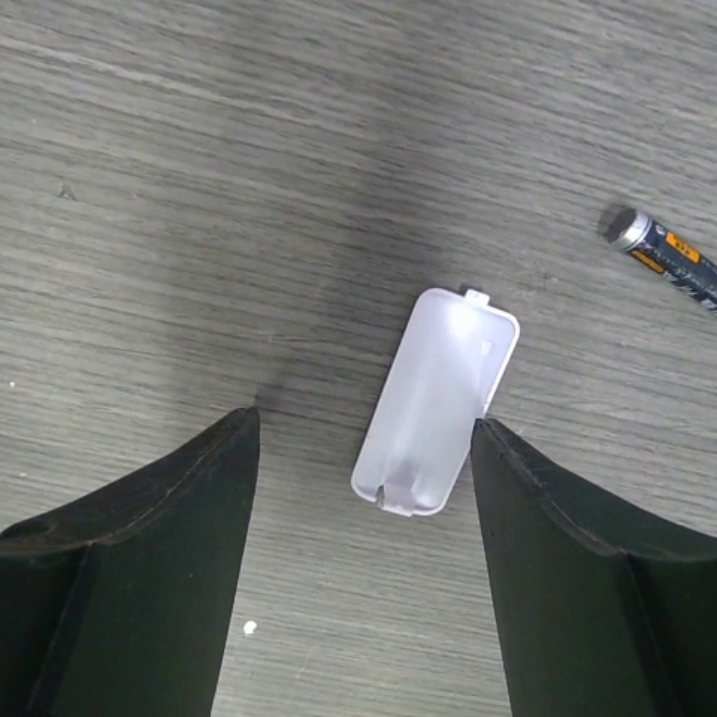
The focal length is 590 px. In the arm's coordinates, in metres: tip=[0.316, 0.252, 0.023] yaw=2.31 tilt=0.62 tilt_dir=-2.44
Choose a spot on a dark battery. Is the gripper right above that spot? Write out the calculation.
Dark battery: at (681, 268)
Where the gripper would land: (363, 419)
Error right in the picture ≈ 0.076 m
Error up in the picture ≈ 0.042 m
Picture right, in the arm's axes = (cos(yaw), sin(yaw)) = (cos(2.31), sin(2.31)) = (-0.674, 0.739)
Picture up, in the arm's axes = (-sin(yaw), cos(yaw)) = (-0.739, -0.674)
Move = error right × picture right + error up × picture up = 0.076 × (-0.674, 0.739) + 0.042 × (-0.739, -0.674) = (-0.082, 0.028) m
Target = tip + move = (0.316, 0.252) + (-0.082, 0.028) = (0.234, 0.280) m
Length of the move = √((-0.082)² + 0.028²) = 0.087 m
Lined up (within 0.02 m)? 0.087 ≥ 0.02, so no
